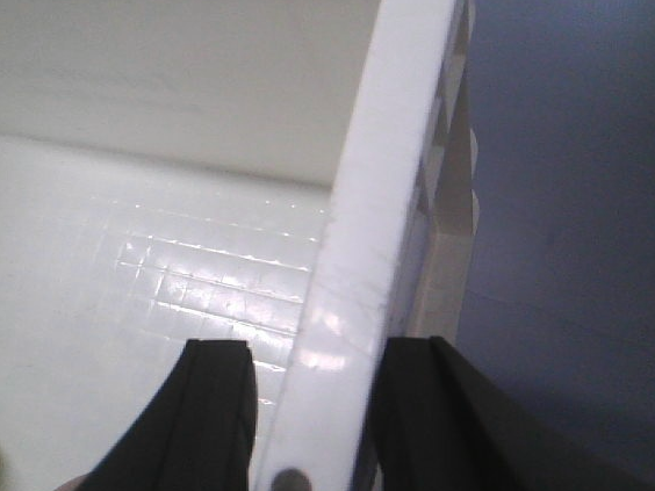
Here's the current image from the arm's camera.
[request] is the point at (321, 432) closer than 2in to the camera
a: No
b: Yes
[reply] a
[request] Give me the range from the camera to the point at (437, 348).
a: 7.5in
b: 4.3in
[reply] b
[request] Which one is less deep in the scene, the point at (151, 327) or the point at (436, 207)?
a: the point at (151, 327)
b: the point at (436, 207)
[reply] b
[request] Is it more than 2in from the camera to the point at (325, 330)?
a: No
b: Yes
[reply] b
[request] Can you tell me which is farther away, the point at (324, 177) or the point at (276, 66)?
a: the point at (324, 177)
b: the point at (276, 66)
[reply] a
